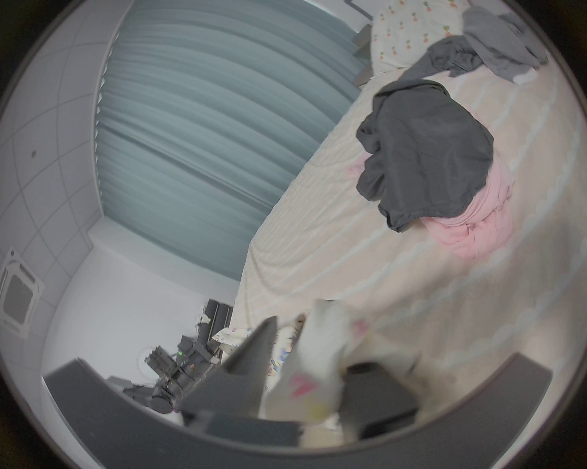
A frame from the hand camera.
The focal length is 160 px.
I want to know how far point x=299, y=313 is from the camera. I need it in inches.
Around 14.8 in.
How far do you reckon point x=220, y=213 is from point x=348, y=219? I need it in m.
roughly 1.616 m
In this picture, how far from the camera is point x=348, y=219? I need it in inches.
The camera is 15.0 in from point x=348, y=219.
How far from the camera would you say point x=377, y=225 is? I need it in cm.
Estimated at 29.1 cm.
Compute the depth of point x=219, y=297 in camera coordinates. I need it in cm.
Somewhere near 229.3 cm.
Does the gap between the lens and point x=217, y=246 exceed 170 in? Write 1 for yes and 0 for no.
0
